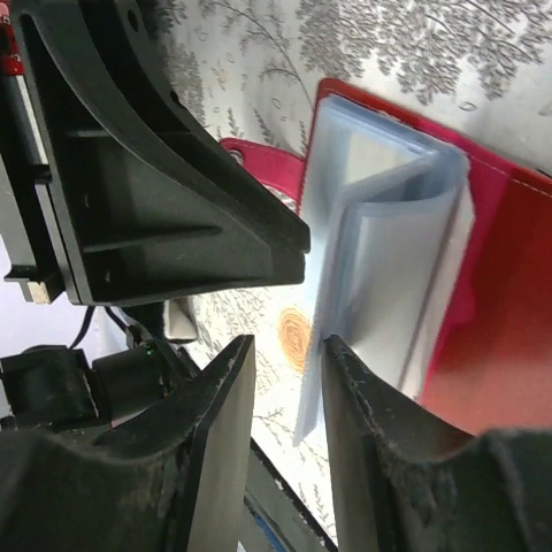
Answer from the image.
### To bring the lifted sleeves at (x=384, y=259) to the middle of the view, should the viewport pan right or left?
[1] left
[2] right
[2] right

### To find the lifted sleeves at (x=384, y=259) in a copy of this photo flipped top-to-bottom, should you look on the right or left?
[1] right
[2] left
[1] right

